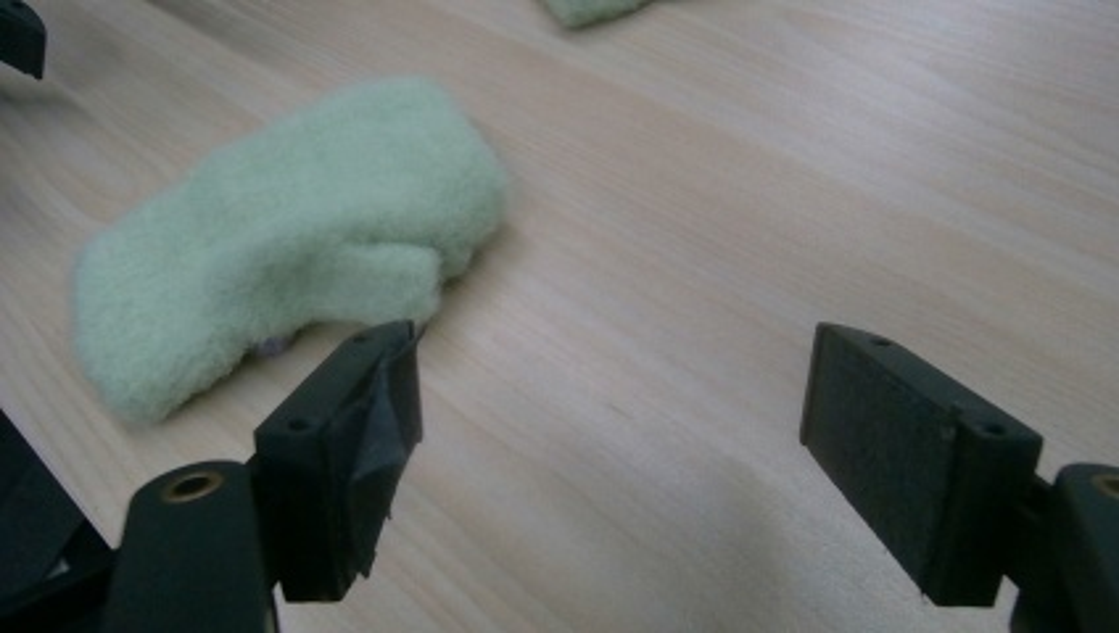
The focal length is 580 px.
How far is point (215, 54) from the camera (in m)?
0.223
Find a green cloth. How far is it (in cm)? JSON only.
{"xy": [315, 228], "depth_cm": 13.8}
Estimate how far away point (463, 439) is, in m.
0.138
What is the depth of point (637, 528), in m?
0.124
